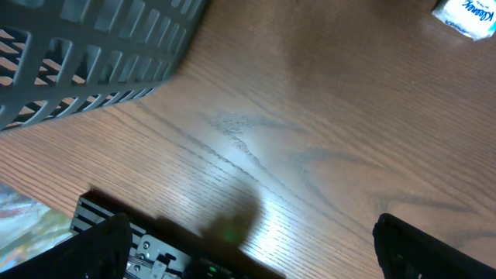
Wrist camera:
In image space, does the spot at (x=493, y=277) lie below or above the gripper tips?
Below
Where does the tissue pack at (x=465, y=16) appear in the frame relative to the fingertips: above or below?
Above
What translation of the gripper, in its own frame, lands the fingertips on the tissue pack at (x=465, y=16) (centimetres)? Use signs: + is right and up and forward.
(+20.2, +7.3, +19.0)
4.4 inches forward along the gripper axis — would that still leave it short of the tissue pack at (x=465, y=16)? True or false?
True
